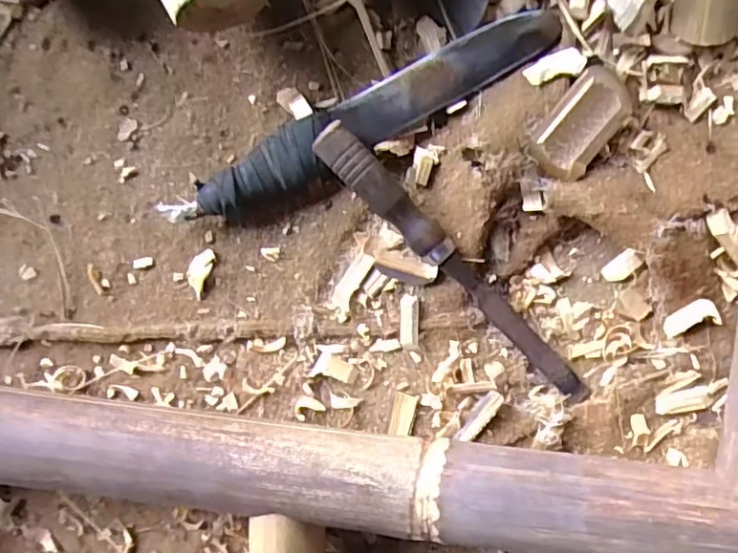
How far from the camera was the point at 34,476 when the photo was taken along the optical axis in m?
0.406

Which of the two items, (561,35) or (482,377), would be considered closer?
(561,35)

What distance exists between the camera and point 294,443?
388mm

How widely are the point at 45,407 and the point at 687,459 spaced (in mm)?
429

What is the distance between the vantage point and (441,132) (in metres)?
0.400

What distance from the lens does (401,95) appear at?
392mm

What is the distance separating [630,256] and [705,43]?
0.136 metres

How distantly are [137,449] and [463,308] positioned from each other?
0.749 feet

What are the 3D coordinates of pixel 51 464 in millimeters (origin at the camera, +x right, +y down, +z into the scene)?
(-196, 118, 398)

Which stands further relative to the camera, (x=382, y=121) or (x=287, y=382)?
(x=287, y=382)

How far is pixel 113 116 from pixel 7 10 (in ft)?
0.337

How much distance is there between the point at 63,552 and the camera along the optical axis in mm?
489

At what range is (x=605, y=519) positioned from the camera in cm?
34.0

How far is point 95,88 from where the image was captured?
44.6 centimetres

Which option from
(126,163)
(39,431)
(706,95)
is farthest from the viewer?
(126,163)

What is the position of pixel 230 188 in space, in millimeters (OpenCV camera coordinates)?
(-89, -58, 412)

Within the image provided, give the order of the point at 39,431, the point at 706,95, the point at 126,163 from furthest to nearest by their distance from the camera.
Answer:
the point at 126,163, the point at 39,431, the point at 706,95

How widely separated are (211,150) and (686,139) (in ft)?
1.034

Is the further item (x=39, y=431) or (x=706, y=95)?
(x=39, y=431)

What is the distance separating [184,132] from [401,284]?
0.599 feet

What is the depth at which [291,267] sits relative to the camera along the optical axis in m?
0.434

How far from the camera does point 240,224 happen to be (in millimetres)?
439

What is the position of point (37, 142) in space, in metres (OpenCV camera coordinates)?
(-0.231, -0.094, 0.458)
